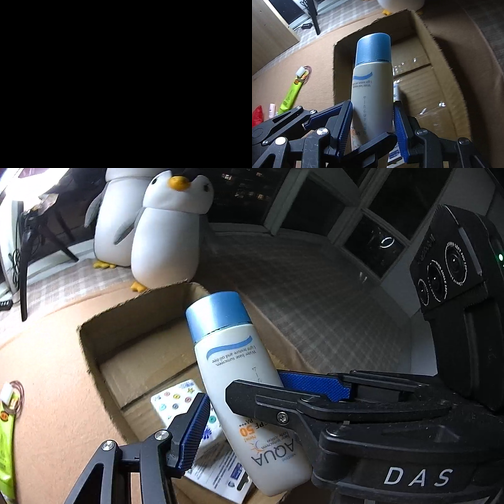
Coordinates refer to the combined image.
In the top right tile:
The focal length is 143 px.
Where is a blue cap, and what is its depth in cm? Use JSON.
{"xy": [373, 49], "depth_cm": 11.6}
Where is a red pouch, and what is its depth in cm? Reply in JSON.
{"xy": [256, 113], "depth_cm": 37.0}
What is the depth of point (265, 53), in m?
0.541
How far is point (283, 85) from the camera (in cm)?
41.9
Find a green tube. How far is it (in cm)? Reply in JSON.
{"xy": [291, 94], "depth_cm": 35.7}
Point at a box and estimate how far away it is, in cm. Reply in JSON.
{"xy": [334, 70], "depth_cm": 24.6}
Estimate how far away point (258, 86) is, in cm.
54.4
